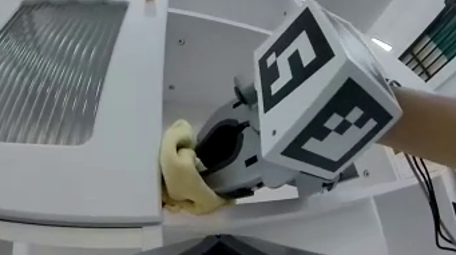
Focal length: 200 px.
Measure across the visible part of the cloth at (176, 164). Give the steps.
Physical span ≈ 7.3 cm
Endpoints: (163, 137), (201, 213)
Apparent span = √((201 - 163)² + (213 - 137)²) = 85 px
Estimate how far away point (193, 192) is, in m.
0.155
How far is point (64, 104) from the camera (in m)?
0.166
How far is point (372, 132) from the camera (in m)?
0.097
